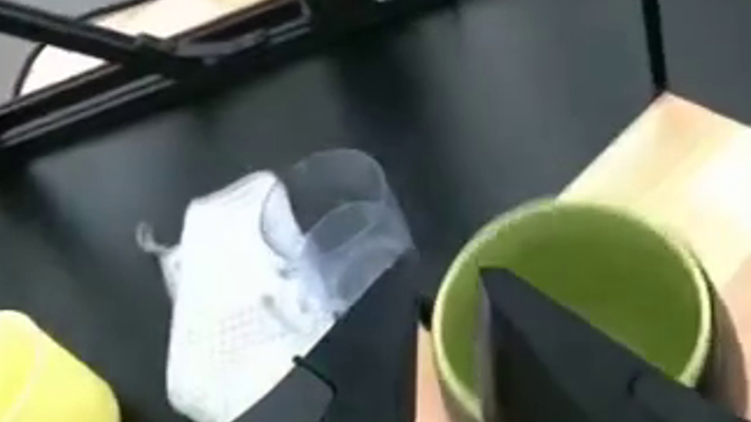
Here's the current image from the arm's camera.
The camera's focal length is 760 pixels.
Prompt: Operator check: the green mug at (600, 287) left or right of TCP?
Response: Right

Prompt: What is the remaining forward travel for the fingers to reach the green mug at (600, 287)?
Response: About 13.7 centimetres

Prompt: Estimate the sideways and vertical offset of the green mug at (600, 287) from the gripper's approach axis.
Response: Right 7.1 centimetres, down 7.6 centimetres

